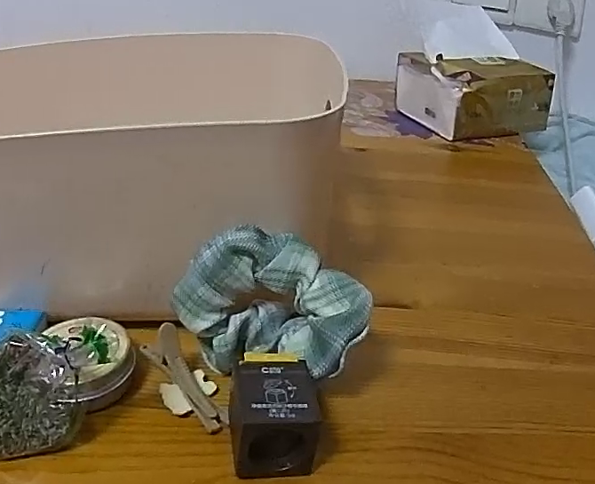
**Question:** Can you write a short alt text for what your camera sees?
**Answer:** A plaid scrunchie and small odds and ends sit in front of a large beige bin on a wooden table, with a tissue pack behind.

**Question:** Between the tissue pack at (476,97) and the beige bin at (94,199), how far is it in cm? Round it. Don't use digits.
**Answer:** forty centimetres

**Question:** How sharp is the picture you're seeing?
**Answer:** Slightly soft, with smeared fine detail

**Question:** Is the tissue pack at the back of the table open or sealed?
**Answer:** It is open, with a white tissue sticking out of the top.

